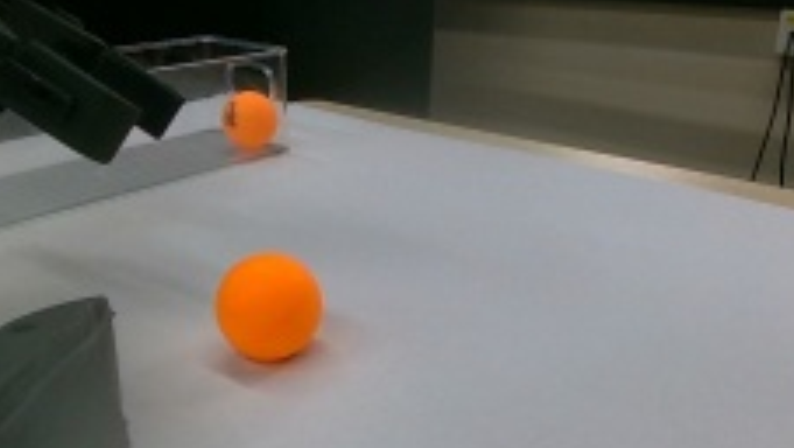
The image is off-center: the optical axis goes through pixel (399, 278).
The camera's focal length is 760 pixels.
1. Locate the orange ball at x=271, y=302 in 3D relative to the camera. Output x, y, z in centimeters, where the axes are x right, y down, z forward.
-4.5, 0.9, 27.0
